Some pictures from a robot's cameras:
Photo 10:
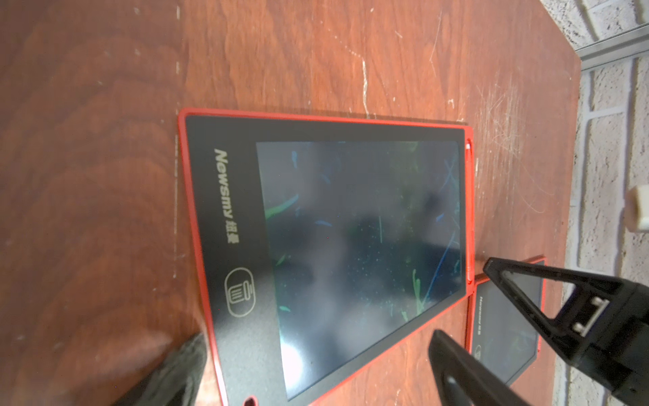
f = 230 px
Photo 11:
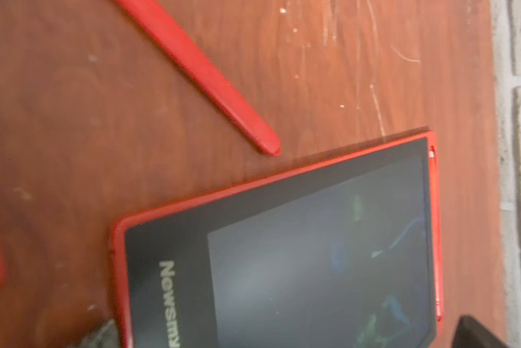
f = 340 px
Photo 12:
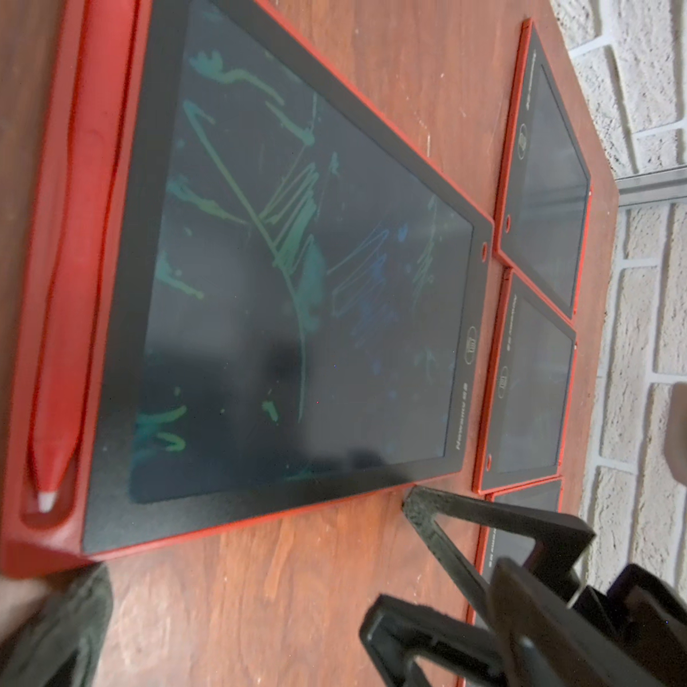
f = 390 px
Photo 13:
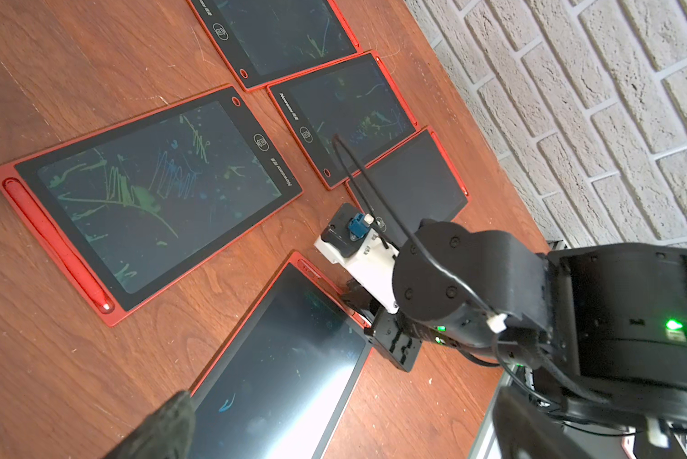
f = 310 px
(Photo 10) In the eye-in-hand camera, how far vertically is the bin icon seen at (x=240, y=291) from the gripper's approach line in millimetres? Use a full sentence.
In the wrist view, the vertical jog that puts the tool tip in line with the bin icon seen at (x=240, y=291) is 13mm up.
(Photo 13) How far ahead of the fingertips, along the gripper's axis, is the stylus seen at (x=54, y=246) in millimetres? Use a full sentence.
The forward distance from the fingertips along the tool axis to the stylus seen at (x=54, y=246) is 144mm.
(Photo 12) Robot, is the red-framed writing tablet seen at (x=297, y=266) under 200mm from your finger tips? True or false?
True.
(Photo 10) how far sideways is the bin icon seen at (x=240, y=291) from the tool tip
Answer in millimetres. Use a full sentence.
Seen from the wrist camera, the bin icon seen at (x=240, y=291) is offset from the fingertips by 35mm to the left.
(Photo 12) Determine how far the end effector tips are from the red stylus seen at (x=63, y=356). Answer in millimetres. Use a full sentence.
Distance from the claw tips to the red stylus seen at (x=63, y=356) is estimated at 72mm.
